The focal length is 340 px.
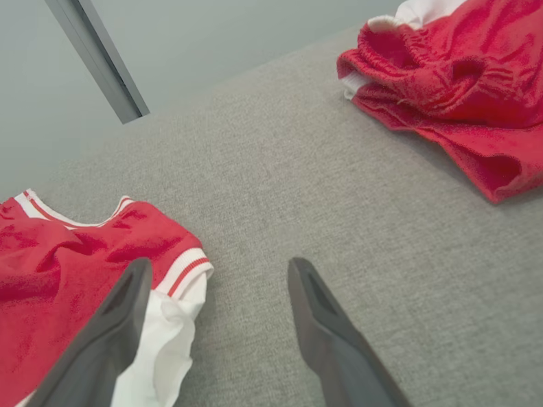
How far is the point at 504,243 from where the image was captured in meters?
0.157

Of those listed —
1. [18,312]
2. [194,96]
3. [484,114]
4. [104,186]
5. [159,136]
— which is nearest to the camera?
[18,312]

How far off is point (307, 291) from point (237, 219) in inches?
4.45

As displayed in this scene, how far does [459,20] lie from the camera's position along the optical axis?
0.238m

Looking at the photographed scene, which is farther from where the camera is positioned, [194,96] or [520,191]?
[194,96]

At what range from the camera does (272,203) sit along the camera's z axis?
0.661 feet

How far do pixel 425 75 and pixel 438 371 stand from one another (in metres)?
0.138

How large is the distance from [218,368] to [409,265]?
0.309 ft

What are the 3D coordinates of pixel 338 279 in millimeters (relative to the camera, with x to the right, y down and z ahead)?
(29, 35, 158)

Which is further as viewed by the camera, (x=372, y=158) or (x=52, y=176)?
(x=52, y=176)

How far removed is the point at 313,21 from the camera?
68.2 cm

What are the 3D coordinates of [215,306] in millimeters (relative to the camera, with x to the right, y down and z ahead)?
(-27, 50, 160)

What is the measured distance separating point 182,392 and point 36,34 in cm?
68.6

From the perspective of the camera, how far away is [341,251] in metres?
0.168

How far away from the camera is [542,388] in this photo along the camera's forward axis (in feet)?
0.387

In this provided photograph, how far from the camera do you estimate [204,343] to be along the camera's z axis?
0.148 meters

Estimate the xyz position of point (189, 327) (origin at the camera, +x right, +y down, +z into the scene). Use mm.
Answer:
(-34, 51, 132)

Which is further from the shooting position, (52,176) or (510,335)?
(52,176)

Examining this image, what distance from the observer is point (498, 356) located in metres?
0.126

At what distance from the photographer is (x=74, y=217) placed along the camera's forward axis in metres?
0.243

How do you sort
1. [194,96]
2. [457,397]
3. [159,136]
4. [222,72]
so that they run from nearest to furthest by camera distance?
[457,397]
[159,136]
[194,96]
[222,72]

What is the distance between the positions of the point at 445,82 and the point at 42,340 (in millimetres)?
234
